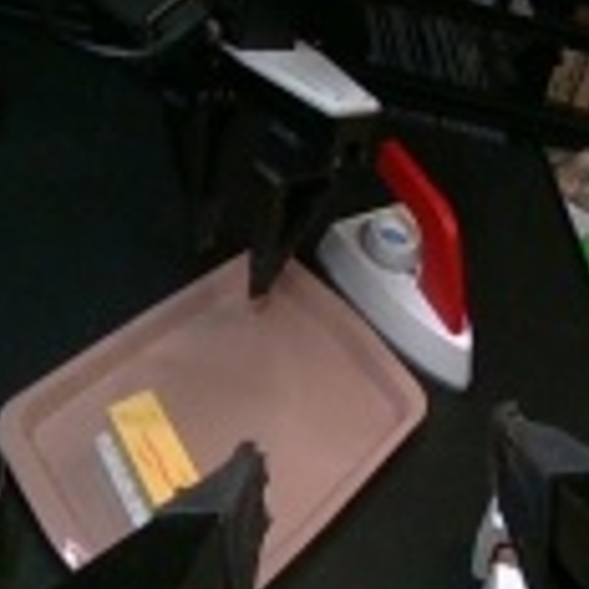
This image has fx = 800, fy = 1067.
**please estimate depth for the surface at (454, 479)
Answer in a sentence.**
From the viewpoint of this photo, the surface at (454, 479) is 43.4 centimetres away.

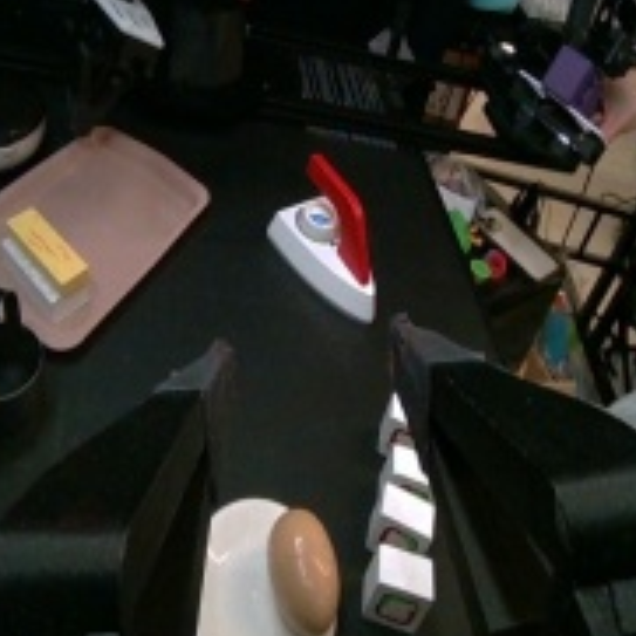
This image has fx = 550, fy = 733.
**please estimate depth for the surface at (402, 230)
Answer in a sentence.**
From the viewpoint of this photo, the surface at (402, 230) is 58.1 centimetres away.

